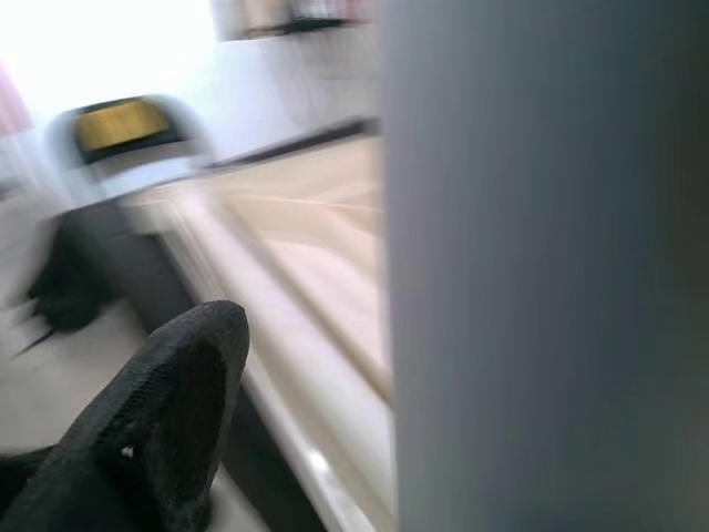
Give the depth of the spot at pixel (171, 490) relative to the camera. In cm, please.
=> about 6.5 cm
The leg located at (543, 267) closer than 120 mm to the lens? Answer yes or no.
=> yes
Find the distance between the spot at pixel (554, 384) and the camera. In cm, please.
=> about 6.1 cm
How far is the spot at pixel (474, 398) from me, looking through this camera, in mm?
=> about 70 mm
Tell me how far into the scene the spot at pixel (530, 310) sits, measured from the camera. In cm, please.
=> about 6.0 cm
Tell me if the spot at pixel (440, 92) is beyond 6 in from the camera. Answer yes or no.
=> no
